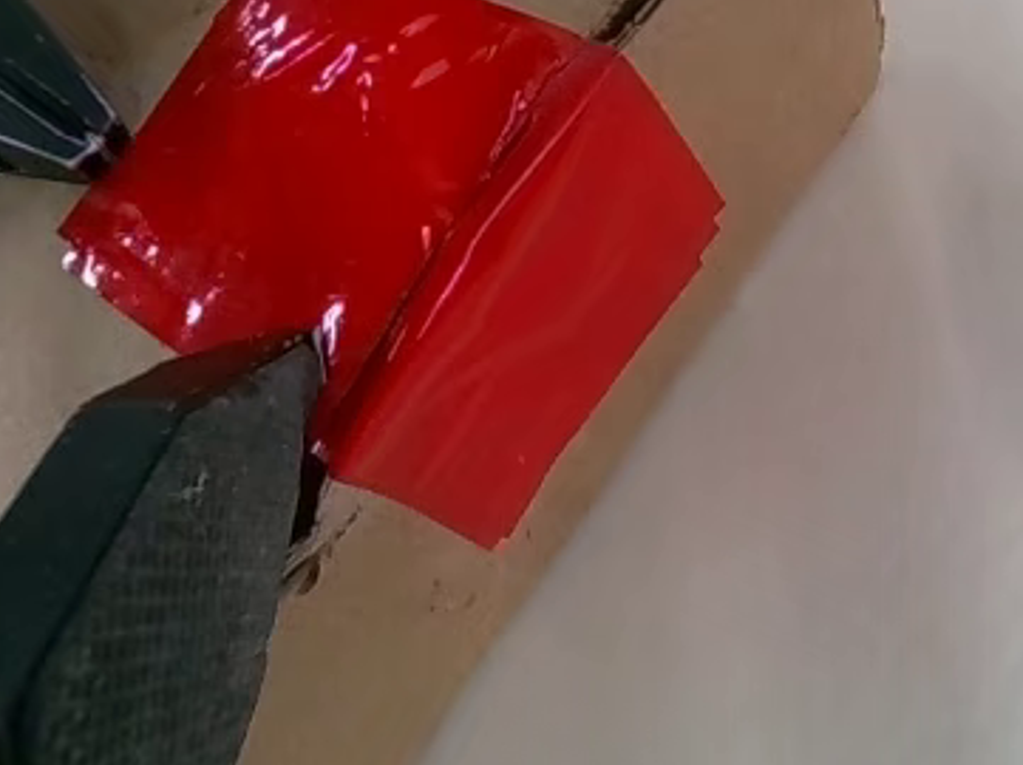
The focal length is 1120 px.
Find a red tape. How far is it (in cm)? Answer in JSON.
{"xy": [392, 165], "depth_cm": 11.4}
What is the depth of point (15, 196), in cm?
13.2
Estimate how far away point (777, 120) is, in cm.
14.7
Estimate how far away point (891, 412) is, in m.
0.151
